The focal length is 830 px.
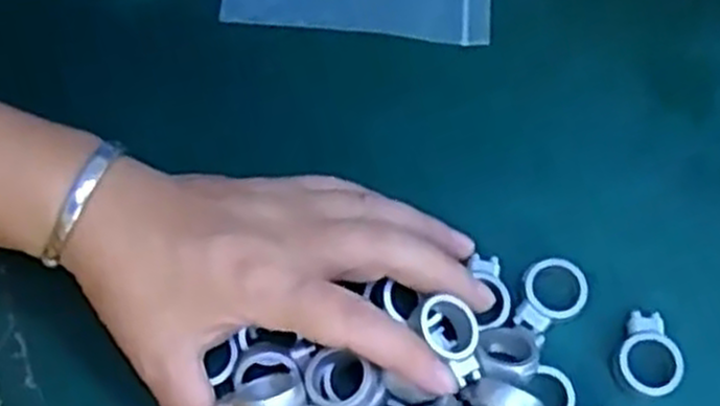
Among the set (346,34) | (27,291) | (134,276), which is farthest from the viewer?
(346,34)

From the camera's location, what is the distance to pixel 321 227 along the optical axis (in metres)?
0.316

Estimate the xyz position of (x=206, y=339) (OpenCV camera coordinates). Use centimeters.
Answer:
(-5.7, 5.1, 30.5)

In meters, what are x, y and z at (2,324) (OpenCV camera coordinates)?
(-0.144, 0.049, 0.332)

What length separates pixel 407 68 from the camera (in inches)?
15.52

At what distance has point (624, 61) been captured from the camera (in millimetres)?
388

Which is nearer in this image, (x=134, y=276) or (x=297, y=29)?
(x=134, y=276)

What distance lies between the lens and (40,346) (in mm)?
329

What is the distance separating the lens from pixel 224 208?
12.31 inches

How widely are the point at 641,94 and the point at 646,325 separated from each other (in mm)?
110

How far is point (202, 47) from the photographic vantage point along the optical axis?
0.404 meters

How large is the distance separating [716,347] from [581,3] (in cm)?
16.6

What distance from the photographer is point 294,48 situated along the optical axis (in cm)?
39.9

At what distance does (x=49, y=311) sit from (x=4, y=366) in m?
0.028

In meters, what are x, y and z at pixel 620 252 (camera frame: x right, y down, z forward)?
(0.111, 0.022, 0.356)

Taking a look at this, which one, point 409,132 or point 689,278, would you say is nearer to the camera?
point 689,278

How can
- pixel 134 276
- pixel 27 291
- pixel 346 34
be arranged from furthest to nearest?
pixel 346 34 > pixel 27 291 > pixel 134 276

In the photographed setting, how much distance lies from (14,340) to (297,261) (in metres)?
0.123

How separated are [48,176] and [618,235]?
9.09 inches

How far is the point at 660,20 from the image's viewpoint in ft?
1.293

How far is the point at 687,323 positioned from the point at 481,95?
0.134m

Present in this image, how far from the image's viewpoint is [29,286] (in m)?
0.336

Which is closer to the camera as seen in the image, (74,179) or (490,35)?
(74,179)
